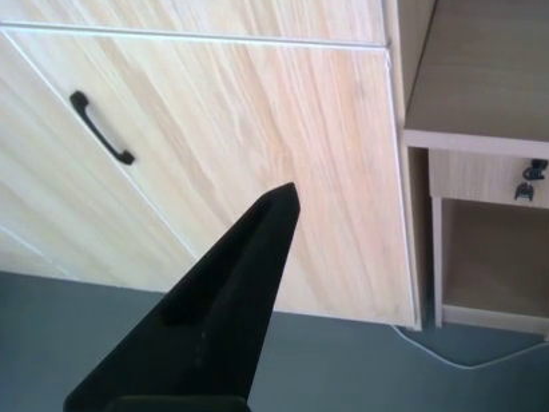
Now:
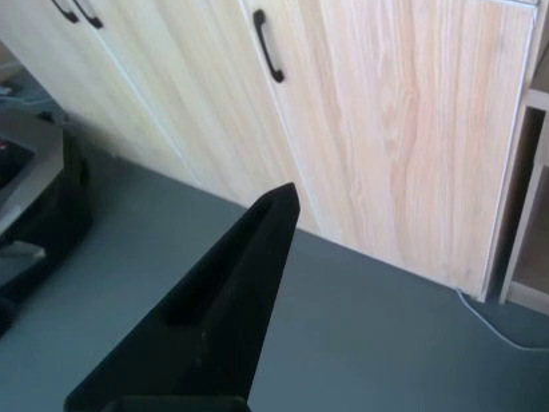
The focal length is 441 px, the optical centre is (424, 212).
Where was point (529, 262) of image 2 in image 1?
[455, 285]
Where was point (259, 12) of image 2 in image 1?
[78, 94]
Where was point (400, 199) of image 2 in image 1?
[304, 256]
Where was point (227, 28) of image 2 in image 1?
[46, 115]
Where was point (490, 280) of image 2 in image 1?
[421, 309]
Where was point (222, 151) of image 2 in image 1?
[90, 242]
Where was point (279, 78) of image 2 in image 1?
[128, 159]
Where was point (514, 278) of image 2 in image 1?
[445, 302]
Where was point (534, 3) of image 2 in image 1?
[384, 45]
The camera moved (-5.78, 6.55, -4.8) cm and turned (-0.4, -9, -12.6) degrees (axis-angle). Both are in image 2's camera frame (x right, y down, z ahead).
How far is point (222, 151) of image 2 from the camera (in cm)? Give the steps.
In image 1: (90, 242)
Lens distortion: small
Without the rotation = (90, 242) rotated by (0.4, 9, 12.6) degrees = (189, 177)
Parallax in x = 189 - 222 = -33 px
Pixels from centre = 189 - 424 = -235 px
Depth = (focal length * move right - pixels from centre * move ahead) / parallax = (441 * (-5.78) - (-235) * (-4.8)) / (-33) = (-2548.98 - 1128) / (-33) = -3676.98 / (-33) = 111.4 cm
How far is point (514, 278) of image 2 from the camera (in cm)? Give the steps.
In image 1: (445, 302)
Lens distortion: small
Without the rotation = (445, 302) rotated by (0.4, 9, 12.6) degrees = (495, 310)
Parallax in y = 310 - 278 = 32 px
Pixels from centre = 310 - 212 = 98 px
Depth = (focal length * move down - pixels from centre * move ahead) / parallax = (441 * 6.55 - 98 * (-4.8)) / 32 = (2888.55 - (-470.4)) / 32 = 3358.95 / 32 = 105.0 cm
